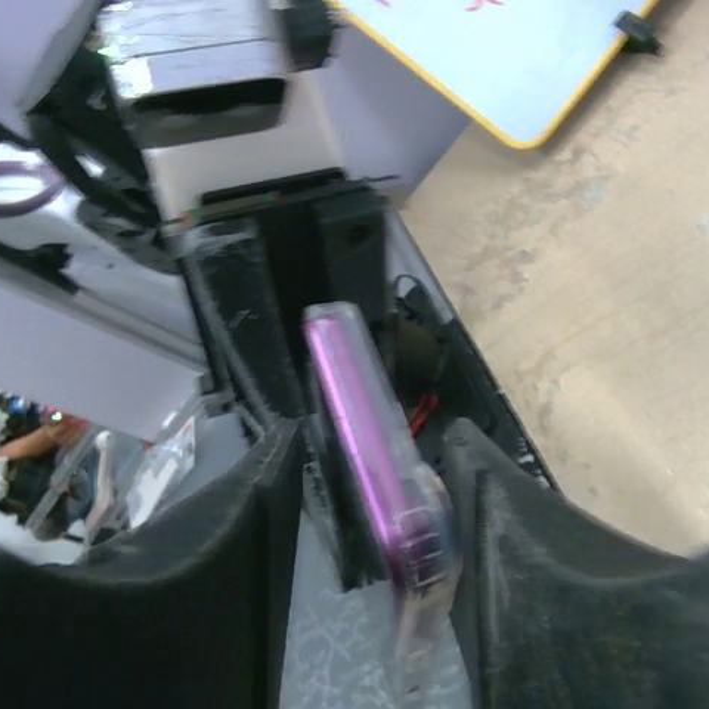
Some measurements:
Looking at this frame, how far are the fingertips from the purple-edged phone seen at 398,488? It measures 1.1 inches.
